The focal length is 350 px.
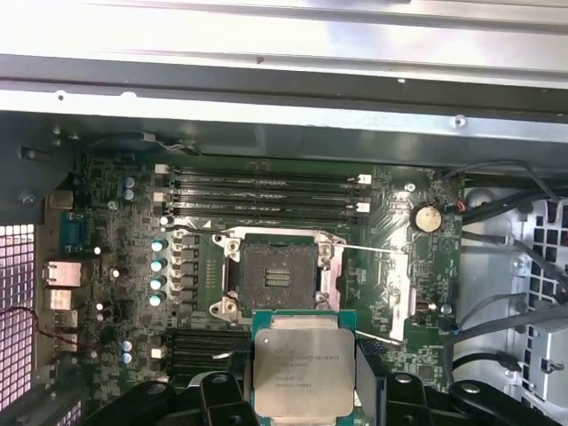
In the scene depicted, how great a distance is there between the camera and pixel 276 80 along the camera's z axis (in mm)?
120

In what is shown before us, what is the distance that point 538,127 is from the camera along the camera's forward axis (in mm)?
125

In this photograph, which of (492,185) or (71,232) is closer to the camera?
(71,232)

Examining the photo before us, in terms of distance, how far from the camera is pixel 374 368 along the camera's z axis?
0.121 meters

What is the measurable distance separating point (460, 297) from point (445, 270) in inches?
1.38

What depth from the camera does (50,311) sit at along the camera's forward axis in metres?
0.249

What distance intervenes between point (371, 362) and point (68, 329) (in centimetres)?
23.3

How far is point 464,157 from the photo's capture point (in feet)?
0.750

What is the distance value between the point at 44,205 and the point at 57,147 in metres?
0.055

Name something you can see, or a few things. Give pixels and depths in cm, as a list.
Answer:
- cpu (302, 367): 14.4 cm
- socket (276, 276): 27.1 cm
- round coin battery (428, 217): 27.0 cm

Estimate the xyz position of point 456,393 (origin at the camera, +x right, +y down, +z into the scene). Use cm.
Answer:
(5.0, 5.1, 10.0)

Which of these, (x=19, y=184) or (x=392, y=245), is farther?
(x=392, y=245)

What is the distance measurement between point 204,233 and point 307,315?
142mm

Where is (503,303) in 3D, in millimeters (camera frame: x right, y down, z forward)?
(185, 73, 293)

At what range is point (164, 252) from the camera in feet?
0.890

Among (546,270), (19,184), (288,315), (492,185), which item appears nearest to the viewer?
(288,315)

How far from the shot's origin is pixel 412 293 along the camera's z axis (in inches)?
10.56

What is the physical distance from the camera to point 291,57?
292mm
